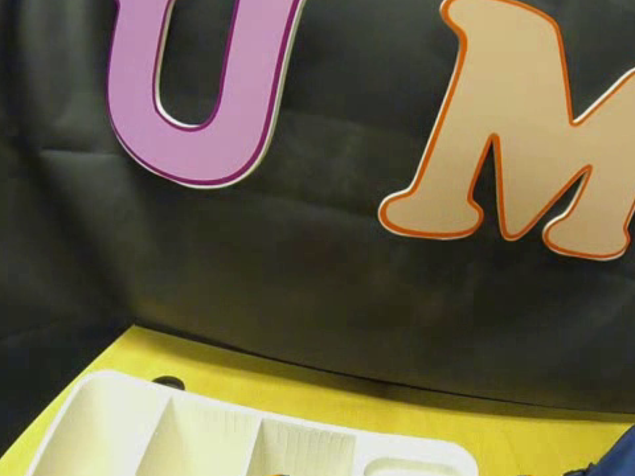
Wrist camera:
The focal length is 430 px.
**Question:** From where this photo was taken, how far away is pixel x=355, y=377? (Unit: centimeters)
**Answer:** Looks like 65.7 centimeters.

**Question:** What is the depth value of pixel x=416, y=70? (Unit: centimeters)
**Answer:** Its depth is about 37.7 centimeters.

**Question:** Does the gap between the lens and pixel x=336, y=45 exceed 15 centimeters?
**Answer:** Yes

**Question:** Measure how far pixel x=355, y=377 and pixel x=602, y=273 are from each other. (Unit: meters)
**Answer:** It's about 0.426 meters.

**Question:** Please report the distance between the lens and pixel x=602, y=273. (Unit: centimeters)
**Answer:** Somewhere near 44.3 centimeters.

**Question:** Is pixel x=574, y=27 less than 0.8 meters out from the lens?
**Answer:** Yes

